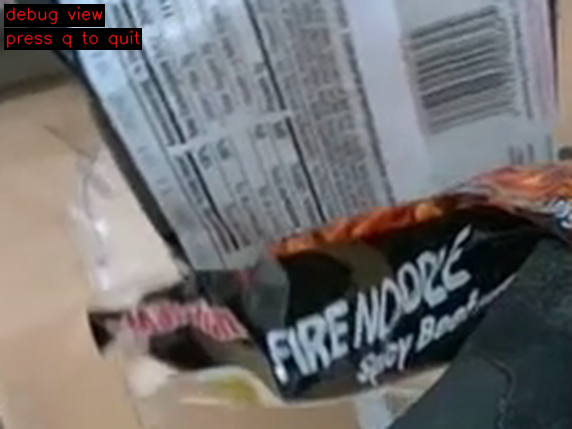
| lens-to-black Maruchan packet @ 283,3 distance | 16.7 cm |
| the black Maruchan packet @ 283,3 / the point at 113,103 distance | 3.9 cm |
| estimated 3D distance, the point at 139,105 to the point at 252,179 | 2.8 cm |
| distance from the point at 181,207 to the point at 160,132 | 2.0 cm |
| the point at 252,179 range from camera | 19.1 cm |
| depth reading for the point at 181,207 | 19.4 cm |
